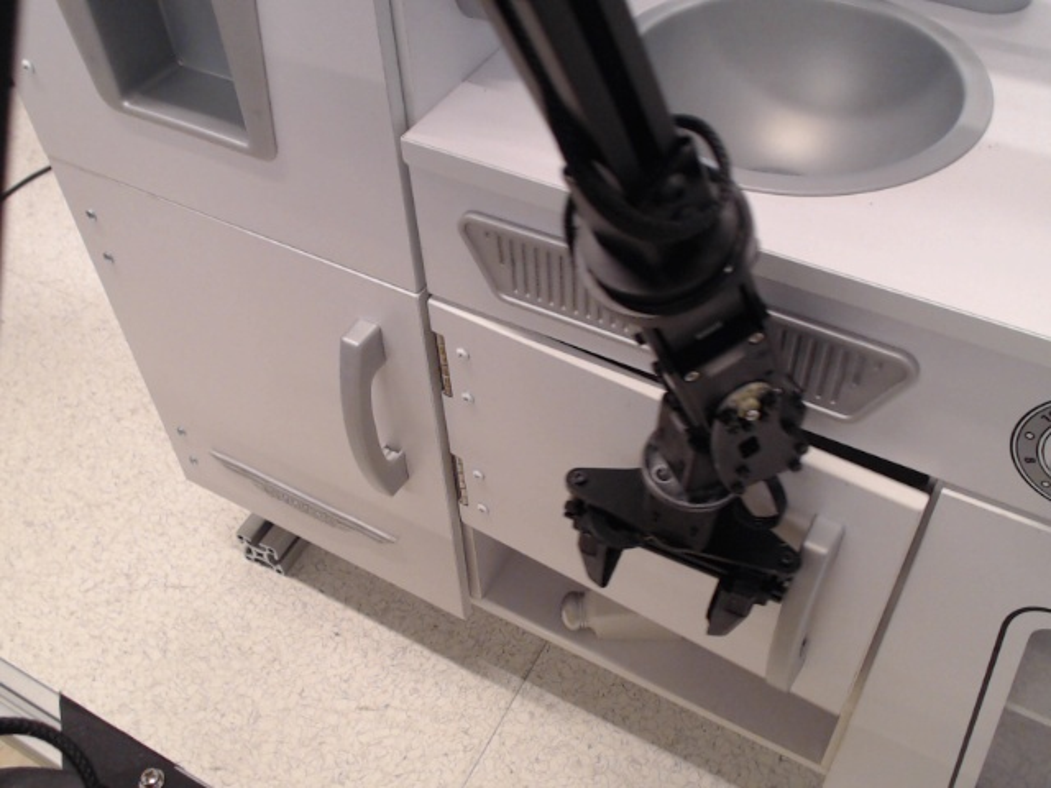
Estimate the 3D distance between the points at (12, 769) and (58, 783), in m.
0.014
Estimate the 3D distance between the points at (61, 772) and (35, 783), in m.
0.007
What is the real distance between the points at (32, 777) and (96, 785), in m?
0.017
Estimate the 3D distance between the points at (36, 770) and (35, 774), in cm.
0.1
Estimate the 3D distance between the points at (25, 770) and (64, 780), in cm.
1.2
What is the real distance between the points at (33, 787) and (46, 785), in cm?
0.3
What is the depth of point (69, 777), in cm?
25.7
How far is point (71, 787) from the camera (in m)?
0.255
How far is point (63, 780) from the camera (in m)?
0.256
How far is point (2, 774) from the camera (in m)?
0.258
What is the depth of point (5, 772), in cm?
25.8
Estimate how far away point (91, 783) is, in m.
0.256
